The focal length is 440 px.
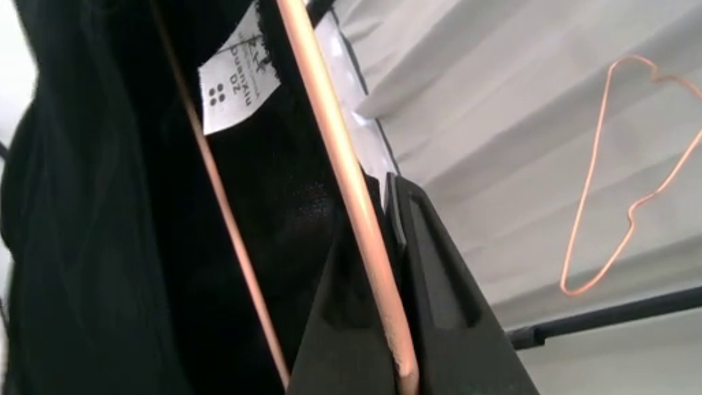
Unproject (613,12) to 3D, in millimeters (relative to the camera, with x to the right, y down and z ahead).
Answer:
(619, -435, 1047)

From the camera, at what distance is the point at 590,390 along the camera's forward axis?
1.181m

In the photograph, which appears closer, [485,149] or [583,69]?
[583,69]

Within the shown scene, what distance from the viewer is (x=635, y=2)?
100.4 cm

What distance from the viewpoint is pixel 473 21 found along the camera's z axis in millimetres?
1368

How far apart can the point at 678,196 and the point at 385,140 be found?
0.966 meters

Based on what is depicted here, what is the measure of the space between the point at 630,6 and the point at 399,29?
0.783m

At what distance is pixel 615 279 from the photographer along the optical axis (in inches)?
45.13

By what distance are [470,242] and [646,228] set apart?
0.543 meters

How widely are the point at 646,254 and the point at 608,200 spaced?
169mm

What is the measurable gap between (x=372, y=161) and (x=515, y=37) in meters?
0.624

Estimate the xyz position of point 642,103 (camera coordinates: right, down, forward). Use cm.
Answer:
(68.9, -22.3, 104.9)

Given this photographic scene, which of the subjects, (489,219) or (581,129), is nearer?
(581,129)

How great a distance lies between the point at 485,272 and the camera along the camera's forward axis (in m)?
1.480

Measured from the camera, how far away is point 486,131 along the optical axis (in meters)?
1.430

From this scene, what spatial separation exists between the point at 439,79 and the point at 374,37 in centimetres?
35.0

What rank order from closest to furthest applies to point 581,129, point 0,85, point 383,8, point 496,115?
point 0,85 < point 581,129 < point 496,115 < point 383,8

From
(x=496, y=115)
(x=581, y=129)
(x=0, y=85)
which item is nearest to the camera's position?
(x=0, y=85)

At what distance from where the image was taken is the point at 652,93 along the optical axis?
102.8 cm

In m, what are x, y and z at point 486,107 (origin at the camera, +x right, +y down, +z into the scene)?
(0.433, -0.288, 1.420)

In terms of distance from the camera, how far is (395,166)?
1659 millimetres

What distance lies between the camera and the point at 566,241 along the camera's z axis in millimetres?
1299

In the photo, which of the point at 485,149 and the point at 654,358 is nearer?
the point at 654,358
